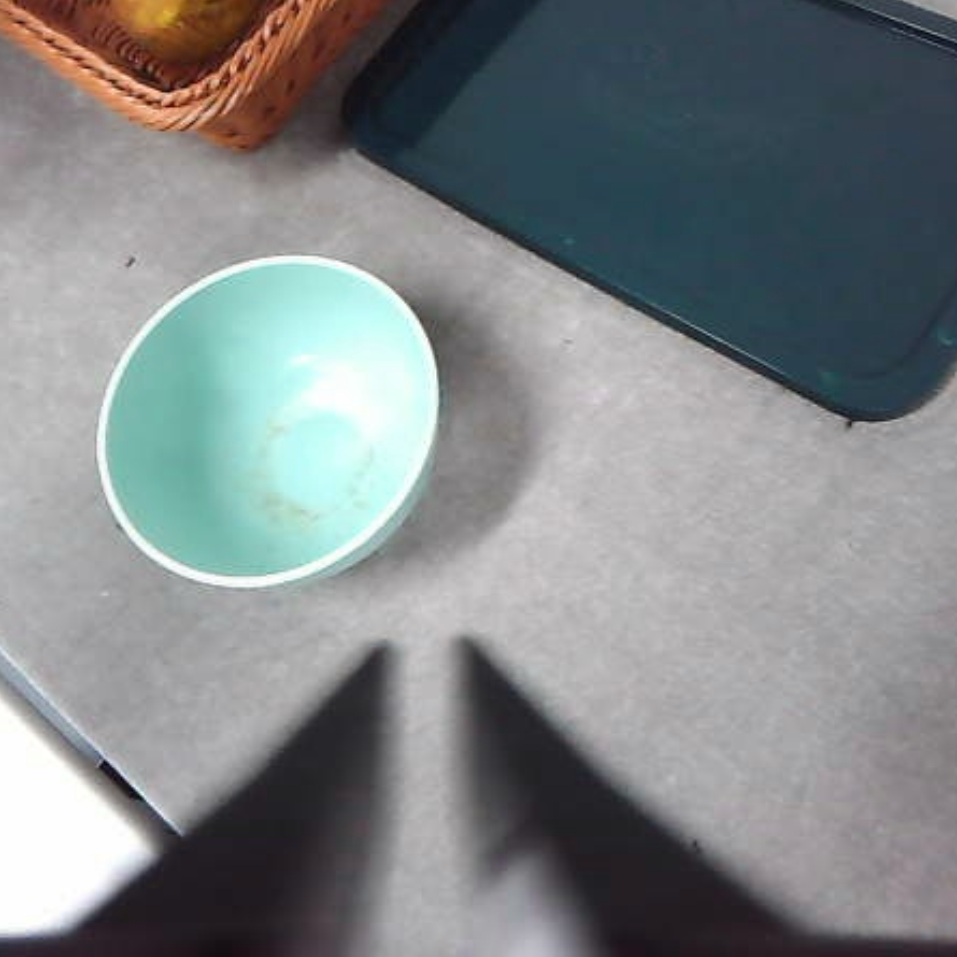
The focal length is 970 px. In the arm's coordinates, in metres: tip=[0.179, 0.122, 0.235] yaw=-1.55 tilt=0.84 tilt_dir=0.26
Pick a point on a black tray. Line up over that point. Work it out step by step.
Black tray: pixel (727, 151)
Spot straight below the gripper: (584, 804)
Offset right in the image: about 0.071 m
Offset up in the image: about 0.240 m
Image right, in the arm's axes = (cos(yaw), sin(yaw)) = (cos(-1.55), sin(-1.55)) = (0.021, -1.000)
Image up, in the arm's axes = (-sin(yaw), cos(yaw)) = (1.000, 0.021)
Move = offset right * image right + offset up * image up = 0.071 * (0.021, -1.000) + 0.240 * (1.000, 0.021) = (0.241, -0.066) m
New position = tip + move = (0.179, 0.122) + (0.241, -0.066) = (0.420, 0.056) m
Distance to move = sqrt(0.241^2 + (-0.066)^2) = 0.250 m
Lined up already (within 0.02 m)? 0.250 >= 0.02, so no
